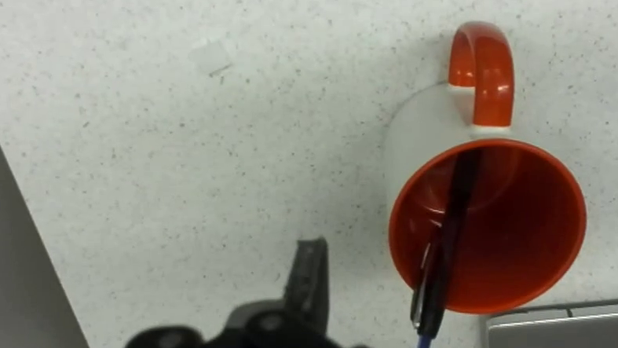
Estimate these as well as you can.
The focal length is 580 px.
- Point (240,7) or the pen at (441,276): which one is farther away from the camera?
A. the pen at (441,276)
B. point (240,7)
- B
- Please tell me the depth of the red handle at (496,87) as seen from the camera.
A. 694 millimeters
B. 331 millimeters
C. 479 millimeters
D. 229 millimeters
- D
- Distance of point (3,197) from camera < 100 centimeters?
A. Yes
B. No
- A
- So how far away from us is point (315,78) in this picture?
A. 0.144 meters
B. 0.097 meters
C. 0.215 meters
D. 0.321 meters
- D
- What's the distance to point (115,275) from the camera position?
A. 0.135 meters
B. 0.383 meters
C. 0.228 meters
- B
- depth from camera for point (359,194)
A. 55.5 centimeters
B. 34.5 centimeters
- B
